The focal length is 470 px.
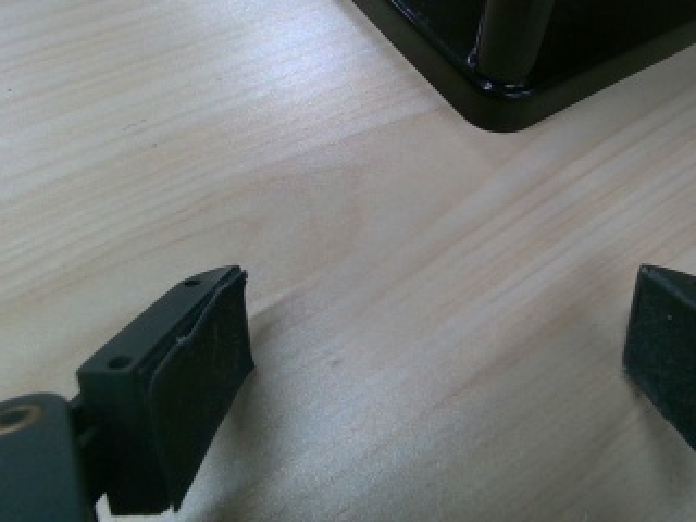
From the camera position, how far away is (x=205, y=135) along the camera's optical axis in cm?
13.7

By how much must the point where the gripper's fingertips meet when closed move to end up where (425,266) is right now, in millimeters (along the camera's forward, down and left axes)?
(1, -6, 2)

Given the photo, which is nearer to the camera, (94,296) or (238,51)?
(94,296)

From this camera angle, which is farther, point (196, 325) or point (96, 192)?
point (96, 192)

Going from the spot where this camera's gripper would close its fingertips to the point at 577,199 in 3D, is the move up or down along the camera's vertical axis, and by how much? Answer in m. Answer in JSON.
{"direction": "up", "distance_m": 0.024}

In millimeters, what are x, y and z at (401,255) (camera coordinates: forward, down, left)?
(115, -1, -13)

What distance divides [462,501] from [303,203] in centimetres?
7.8

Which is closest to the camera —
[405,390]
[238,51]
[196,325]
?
[196,325]

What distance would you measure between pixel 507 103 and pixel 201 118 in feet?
0.284

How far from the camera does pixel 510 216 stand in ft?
0.385

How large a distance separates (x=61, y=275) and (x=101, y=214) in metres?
0.018

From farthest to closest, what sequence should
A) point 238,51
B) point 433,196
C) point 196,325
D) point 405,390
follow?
point 238,51 > point 433,196 > point 405,390 > point 196,325

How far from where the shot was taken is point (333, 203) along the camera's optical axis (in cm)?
12.3

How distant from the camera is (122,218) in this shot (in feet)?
0.414

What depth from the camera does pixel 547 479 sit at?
0.292 ft

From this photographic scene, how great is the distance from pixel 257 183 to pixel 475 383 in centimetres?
7.5

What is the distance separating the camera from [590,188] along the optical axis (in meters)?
0.119

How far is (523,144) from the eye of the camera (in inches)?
5.01

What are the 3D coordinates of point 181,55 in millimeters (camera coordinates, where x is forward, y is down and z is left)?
(154, -65, 52)

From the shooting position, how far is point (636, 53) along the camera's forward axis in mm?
130

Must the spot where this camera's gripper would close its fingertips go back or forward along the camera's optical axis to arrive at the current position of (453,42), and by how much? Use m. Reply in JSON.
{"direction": "forward", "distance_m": 0.018}

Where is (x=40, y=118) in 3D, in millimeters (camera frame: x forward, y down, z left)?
(145, -41, 89)

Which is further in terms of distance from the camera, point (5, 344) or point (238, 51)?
point (238, 51)

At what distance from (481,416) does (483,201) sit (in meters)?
0.054

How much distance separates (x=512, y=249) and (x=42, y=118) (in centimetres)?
13.8

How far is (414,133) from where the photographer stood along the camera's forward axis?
132 mm

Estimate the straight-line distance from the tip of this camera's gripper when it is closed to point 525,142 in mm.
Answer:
53
